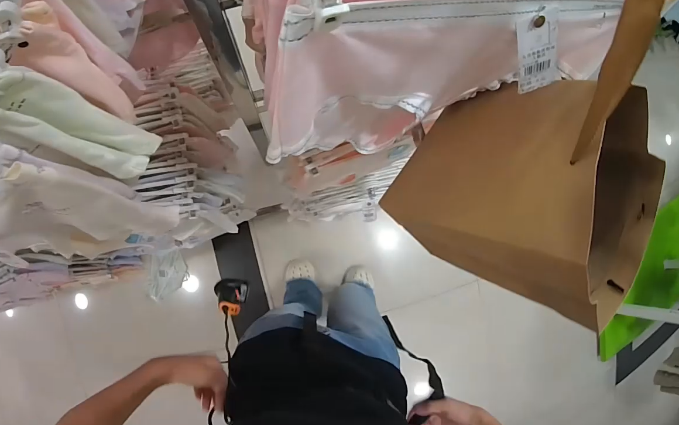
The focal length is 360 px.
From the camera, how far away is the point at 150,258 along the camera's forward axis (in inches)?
46.45

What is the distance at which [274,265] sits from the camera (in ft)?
4.110

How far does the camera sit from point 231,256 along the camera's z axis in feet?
3.937

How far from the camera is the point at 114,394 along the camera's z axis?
1.020 ft

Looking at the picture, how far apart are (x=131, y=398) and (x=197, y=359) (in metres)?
0.098

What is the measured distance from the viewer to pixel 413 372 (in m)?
0.634

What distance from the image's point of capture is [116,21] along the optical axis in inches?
9.62

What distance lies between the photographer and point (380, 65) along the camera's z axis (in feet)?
0.618

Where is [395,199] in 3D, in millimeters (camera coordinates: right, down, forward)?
(57, -13, 361)

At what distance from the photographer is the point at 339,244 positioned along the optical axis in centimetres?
128.2

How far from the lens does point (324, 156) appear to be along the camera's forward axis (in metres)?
0.453

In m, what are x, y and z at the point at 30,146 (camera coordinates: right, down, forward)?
(-0.175, -0.034, 0.147)

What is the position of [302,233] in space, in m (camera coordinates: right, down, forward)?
(-0.130, 0.075, 1.265)
